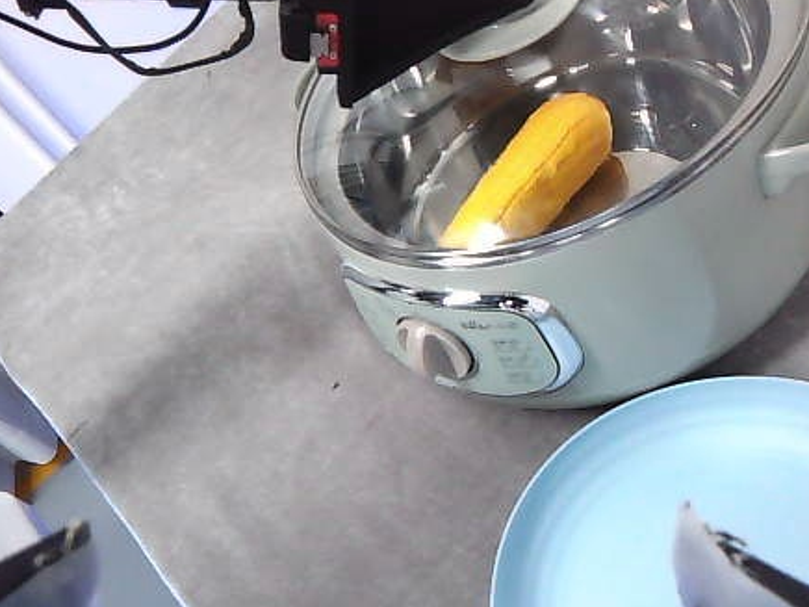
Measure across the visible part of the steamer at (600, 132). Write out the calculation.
Real size ≈ 19.0 cm
Opposite edges: (525, 11), (732, 346)
Size in the image = sqrt((732 - 525)^2 + (346 - 11)^2) = 394 px
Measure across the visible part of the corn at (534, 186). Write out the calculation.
Real size ≈ 4.4 cm
Opposite edges: (502, 154), (562, 213)
Size in the image = sqrt((562 - 502)^2 + (213 - 154)^2) = 84 px
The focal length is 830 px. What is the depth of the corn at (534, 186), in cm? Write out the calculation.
Distance from the camera = focal length * real size / size in the image = 830 * 4.4 / 84 = 43.5 cm
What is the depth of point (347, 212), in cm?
40.0
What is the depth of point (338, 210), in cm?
39.9
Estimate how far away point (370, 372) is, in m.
0.512
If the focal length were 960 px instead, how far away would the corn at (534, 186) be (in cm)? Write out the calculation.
Distance from the camera = focal length * real size / size in the image = 960 * 4.4 / 84 = 50.3 cm
